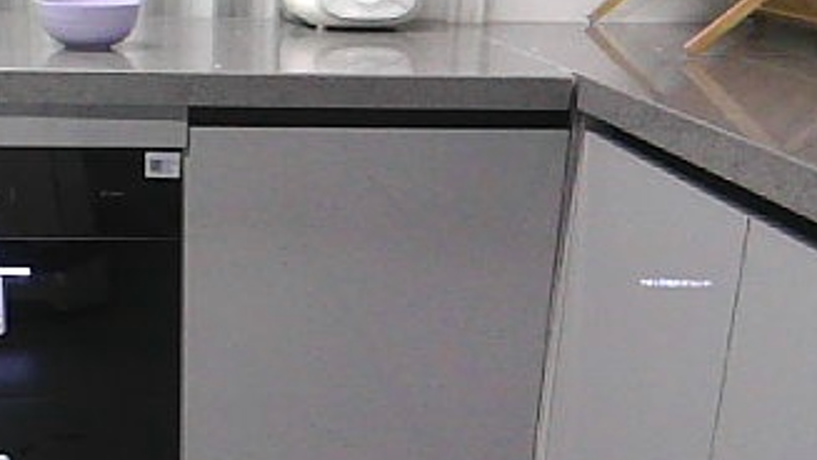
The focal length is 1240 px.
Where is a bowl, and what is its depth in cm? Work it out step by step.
Location: (81, 21)
Edge pixels: (41, 21), (136, 21)
Apparent size = 136 − 41 = 95 px
Physical size ≈ 11.7 cm
Depth = focal length × physical size / apparent size = 1240 × 11.7 / 95 = 152.7 cm
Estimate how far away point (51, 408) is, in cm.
155.1
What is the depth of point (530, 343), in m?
1.588
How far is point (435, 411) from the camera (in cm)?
160.9
